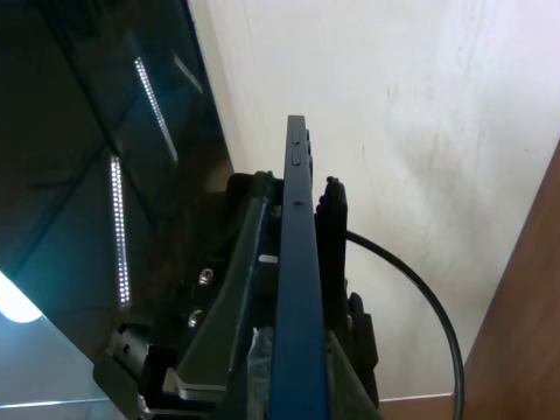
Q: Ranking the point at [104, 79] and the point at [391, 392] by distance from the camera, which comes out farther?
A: point at [391, 392]
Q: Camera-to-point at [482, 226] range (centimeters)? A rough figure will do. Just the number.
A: 52
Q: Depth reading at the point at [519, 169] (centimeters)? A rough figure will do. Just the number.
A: 45
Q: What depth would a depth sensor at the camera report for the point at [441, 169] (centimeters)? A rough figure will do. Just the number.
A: 45
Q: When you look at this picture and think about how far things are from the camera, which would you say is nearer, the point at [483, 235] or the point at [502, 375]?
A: point at [483, 235]
